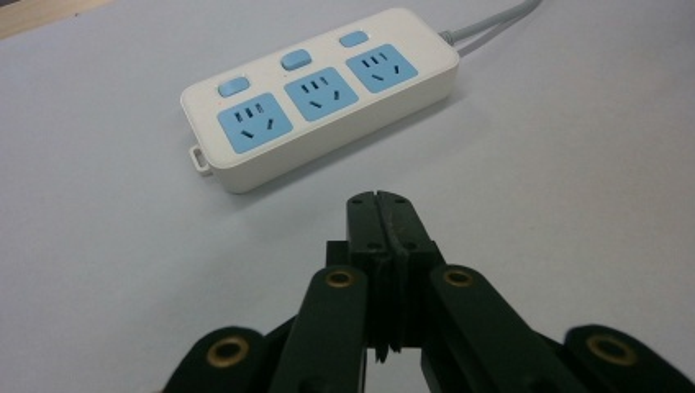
Q: For my lab report, what is the width of the white power strip in m? Digits only.
A: 0.071
Q: Length of the white power strip (longest side) in m? Digits only.
A: 0.177
